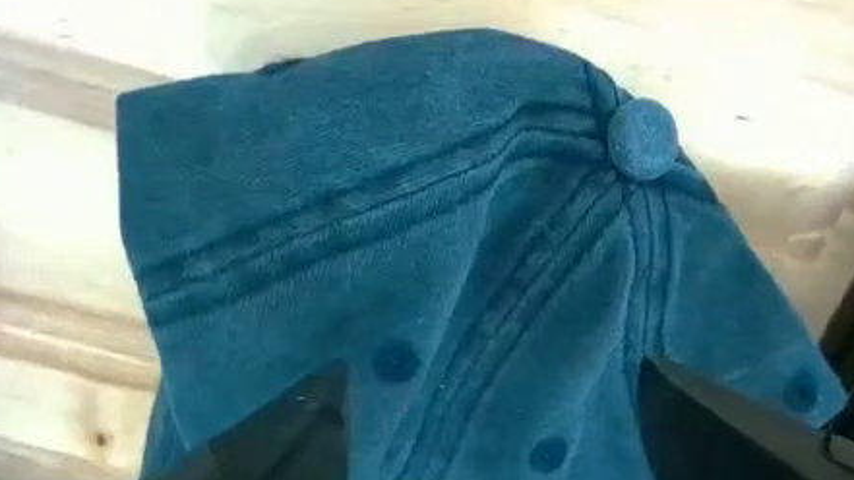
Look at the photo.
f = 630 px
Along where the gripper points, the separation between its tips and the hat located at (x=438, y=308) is 3 centimetres.
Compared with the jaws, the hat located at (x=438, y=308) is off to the left.
